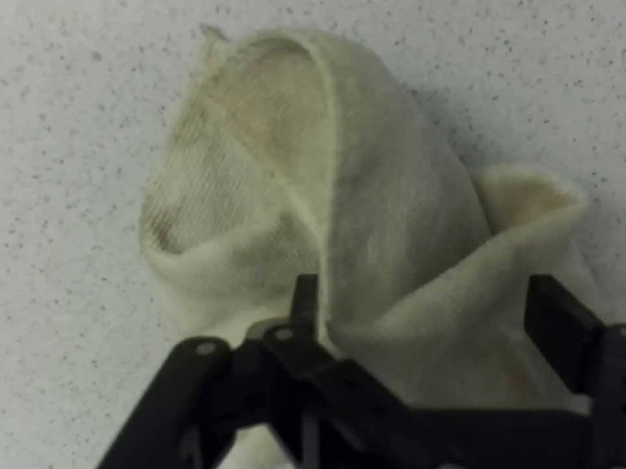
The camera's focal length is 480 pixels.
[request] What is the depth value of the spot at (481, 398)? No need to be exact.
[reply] about 7 in
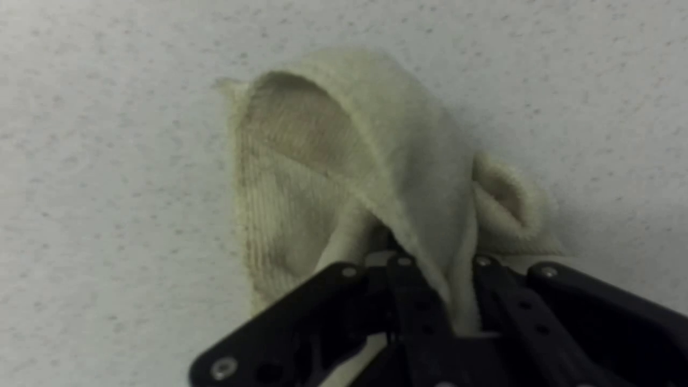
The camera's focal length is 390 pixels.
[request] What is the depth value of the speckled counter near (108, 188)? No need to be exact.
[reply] about 6 in
